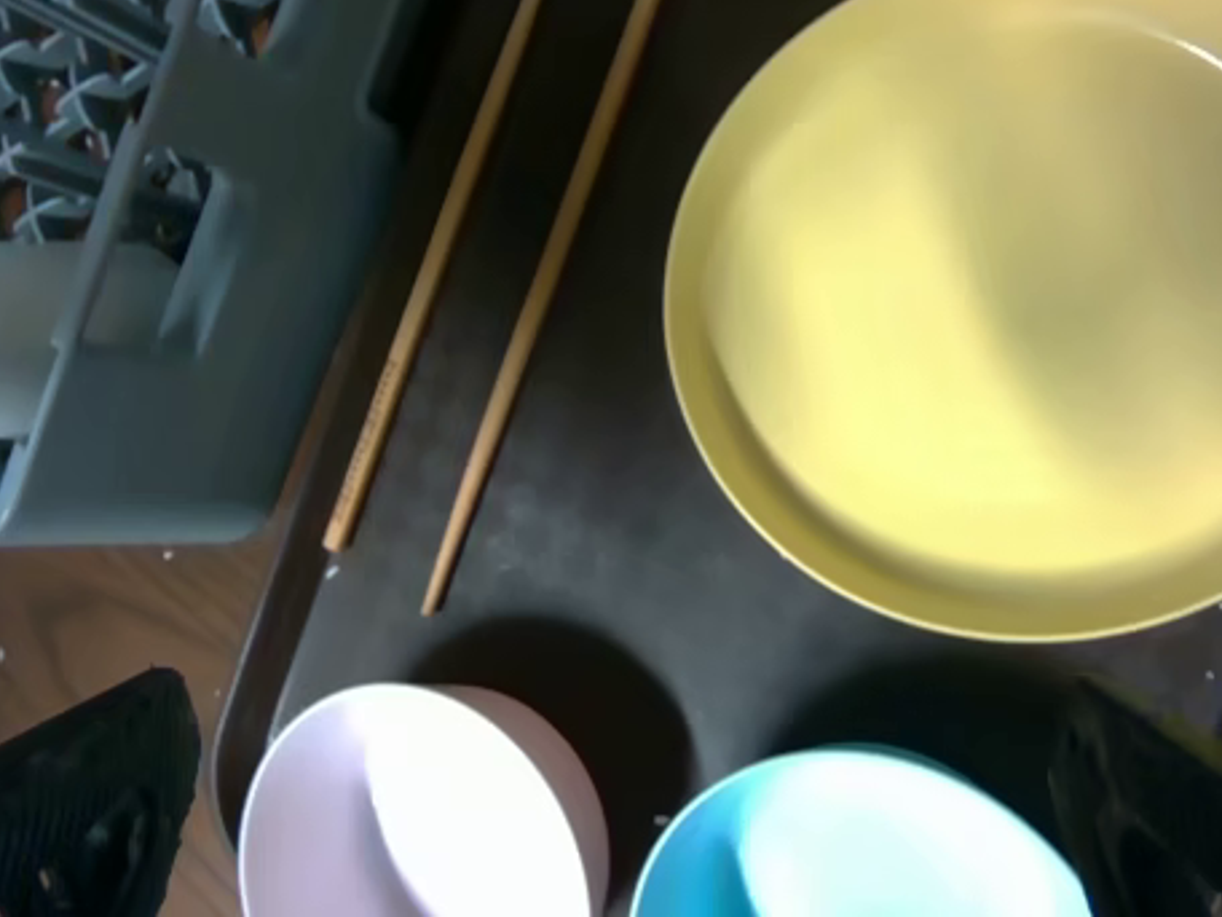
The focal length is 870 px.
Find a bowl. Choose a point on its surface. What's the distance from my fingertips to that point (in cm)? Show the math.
Where the fingertips would meet: at (611, 750), depth ≈ 9.5 cm
Bowl: at (422, 813), depth ≈ 29.6 cm
Forward = object depth − fingertip depth = 29.6 − 9.5 = 20.1 cm
Right of the fingertips ≈ -6.5 cm
Down from the fingertips ≈ 9.6 cm
Total distance = √(forward² + right² + down²) = √(20.1² + (-6.5)² + 9.6²) = 23.2 cm
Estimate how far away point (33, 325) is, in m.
0.265
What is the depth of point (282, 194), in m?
0.281
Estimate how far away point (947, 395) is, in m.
0.249
